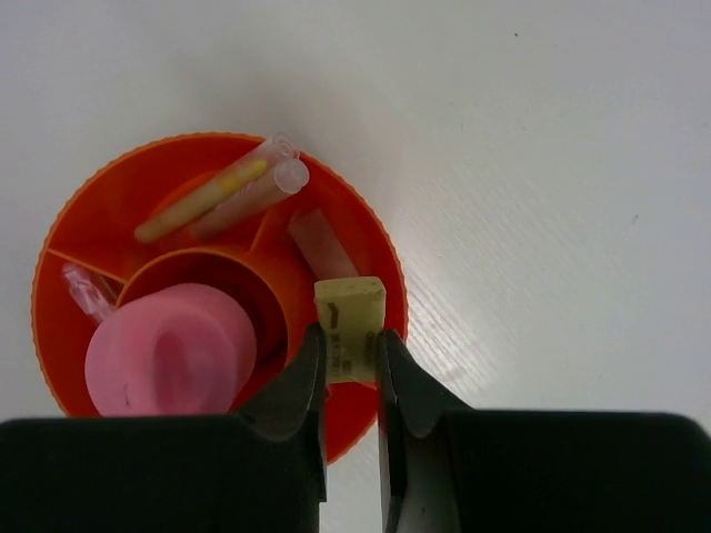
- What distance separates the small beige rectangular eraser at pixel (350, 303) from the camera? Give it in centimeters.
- 13.0 centimeters
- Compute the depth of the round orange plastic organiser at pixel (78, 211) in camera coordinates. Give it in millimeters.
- 172 millimeters
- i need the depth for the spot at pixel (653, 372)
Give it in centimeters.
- 28.2 centimeters
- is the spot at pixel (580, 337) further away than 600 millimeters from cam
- no
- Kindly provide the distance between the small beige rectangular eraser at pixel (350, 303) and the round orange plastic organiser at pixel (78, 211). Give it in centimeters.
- 12.1 centimeters
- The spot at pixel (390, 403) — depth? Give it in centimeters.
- 8.2 centimeters
